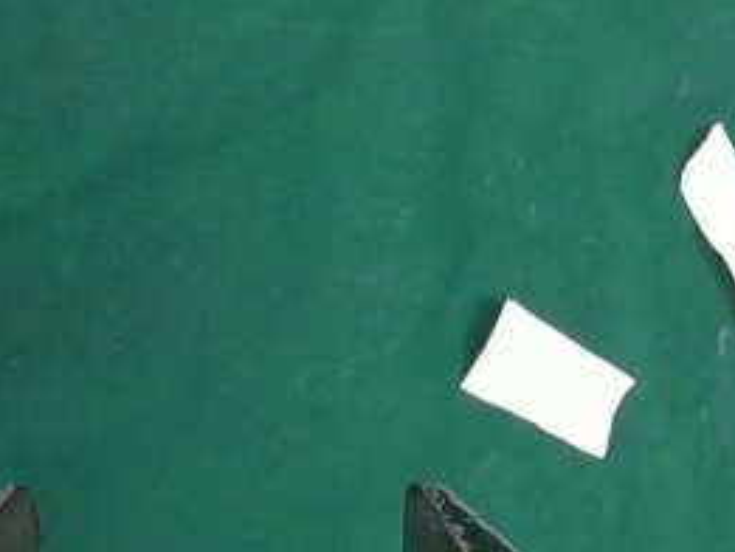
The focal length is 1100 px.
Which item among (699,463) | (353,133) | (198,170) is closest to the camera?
(198,170)

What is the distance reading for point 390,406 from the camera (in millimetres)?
249

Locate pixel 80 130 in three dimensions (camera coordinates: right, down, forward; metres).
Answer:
(-0.049, -0.025, 0.186)

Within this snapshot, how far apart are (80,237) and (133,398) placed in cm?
3.3

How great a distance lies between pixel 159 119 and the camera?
0.196 m

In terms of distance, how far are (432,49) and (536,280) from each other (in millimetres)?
68

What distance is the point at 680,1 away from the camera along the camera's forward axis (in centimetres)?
29.6

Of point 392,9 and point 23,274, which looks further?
point 392,9

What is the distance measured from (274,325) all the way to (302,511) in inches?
1.72

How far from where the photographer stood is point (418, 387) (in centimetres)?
25.4

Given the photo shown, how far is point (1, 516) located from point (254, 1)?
0.376 ft

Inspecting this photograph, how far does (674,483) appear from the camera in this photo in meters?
0.337

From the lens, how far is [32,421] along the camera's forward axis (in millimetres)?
189

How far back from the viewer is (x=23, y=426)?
0.617ft

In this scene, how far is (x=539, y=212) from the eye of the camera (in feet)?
0.893

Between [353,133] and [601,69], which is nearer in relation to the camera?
[353,133]

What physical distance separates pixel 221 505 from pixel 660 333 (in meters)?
0.150

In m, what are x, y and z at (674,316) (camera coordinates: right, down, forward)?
(0.087, 0.012, 0.321)

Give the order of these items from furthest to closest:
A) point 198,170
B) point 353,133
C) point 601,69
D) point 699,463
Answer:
point 699,463 > point 601,69 > point 353,133 > point 198,170

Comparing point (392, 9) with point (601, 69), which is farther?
point (601, 69)

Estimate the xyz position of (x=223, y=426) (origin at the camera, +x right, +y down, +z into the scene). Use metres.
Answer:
(-0.029, 0.030, 0.218)

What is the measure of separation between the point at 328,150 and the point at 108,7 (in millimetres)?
56

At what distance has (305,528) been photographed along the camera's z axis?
0.238 m
